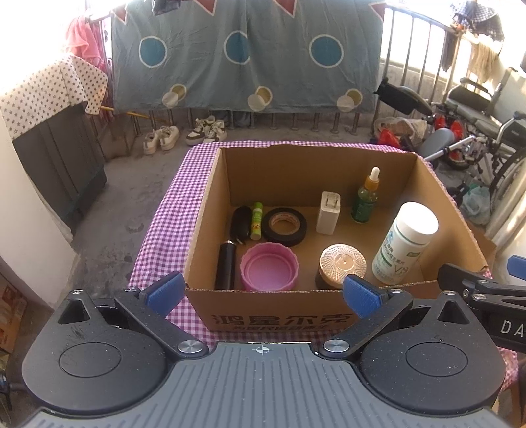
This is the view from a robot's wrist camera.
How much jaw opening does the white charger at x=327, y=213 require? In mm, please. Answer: around 28 millimeters
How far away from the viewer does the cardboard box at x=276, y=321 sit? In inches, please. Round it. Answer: around 9 inches
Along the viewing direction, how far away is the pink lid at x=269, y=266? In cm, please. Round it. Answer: around 31 centimeters
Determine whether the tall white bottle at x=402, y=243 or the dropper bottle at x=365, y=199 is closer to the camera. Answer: the tall white bottle
